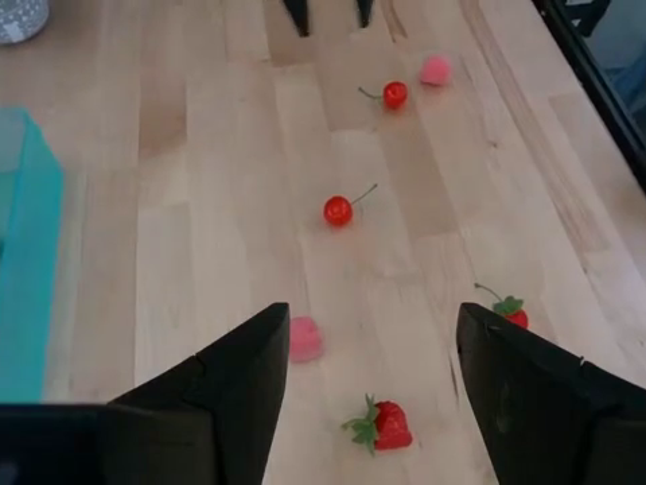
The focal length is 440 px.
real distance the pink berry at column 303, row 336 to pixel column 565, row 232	0.253 m
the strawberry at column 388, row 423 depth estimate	0.290 m
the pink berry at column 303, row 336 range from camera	0.321 m
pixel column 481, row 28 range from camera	0.509 m
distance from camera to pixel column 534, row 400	0.068 m
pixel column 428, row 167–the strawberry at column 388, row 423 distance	0.239 m
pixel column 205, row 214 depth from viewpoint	0.397 m
